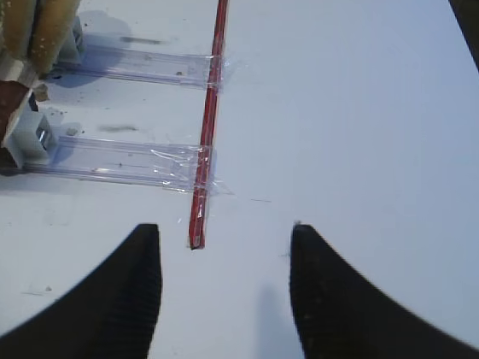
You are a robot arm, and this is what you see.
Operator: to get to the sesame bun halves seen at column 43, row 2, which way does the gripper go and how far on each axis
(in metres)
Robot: 0.136m to the left, 0.049m up, 0.230m forward
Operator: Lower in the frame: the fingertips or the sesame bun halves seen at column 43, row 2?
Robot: the fingertips
